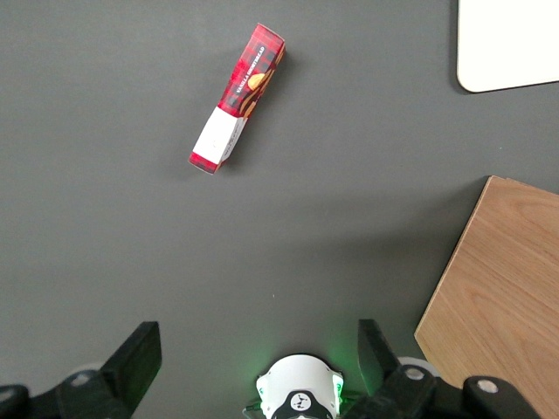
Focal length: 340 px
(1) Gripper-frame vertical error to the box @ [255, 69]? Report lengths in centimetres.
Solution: Go 19.5 centimetres up.
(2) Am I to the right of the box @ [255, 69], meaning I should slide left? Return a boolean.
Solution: True
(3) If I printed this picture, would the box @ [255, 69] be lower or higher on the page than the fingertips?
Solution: In the picture, the box @ [255, 69] appears higher than the fingertips.
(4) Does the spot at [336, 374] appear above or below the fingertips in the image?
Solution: The spot at [336, 374] appears below the fingertips in the image.
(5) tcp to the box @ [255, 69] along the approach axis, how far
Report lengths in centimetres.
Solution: 32.6 centimetres from the fingertips.
